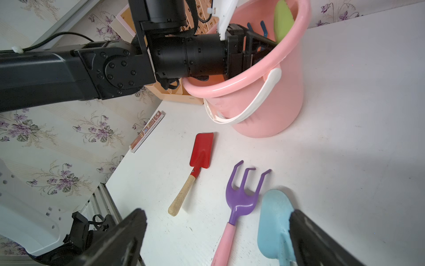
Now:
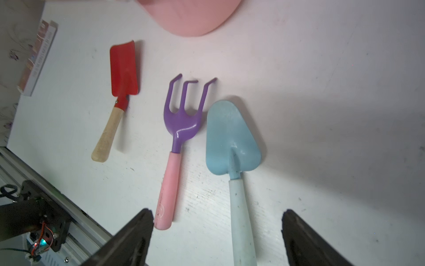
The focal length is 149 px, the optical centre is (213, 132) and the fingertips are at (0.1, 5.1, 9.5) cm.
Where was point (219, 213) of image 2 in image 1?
out of view
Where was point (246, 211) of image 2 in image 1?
out of view
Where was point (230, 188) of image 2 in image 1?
out of view
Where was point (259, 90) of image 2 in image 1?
[308, 187]
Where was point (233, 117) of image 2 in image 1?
[284, 205]
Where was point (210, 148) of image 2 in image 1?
[262, 229]
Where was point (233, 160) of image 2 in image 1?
[283, 246]
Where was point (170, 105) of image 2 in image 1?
[232, 183]
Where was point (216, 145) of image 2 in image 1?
[268, 227]
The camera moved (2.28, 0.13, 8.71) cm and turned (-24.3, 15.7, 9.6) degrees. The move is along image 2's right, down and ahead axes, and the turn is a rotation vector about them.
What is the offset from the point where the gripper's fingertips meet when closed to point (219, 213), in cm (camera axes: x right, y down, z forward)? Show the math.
Same point in image 1: out of view, so can't triangulate
Depth ≈ 20.1 cm
Right of the camera ≈ 0.8 cm
Down from the camera ≈ 10.2 cm
From the fingertips = (right, down, depth) - fingertips = (0.8, 10.2, 20.1) - (0.1, 5.1, 9.5) = (0.7, 5.1, 10.6) cm
If I closed now, would that point be between the fingertips? no
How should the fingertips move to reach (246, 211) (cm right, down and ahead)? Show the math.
Same point in image 1: out of view, so can't triangulate
Depth ≈ 17.1 cm
Right of the camera ≈ 3.8 cm
Down from the camera ≈ 8.5 cm
From the fingertips = (right, down, depth) - fingertips = (3.8, 8.5, 17.1) - (0.1, 5.1, 9.5) = (3.7, 3.4, 7.6) cm
If I closed now, would that point be between the fingertips? no
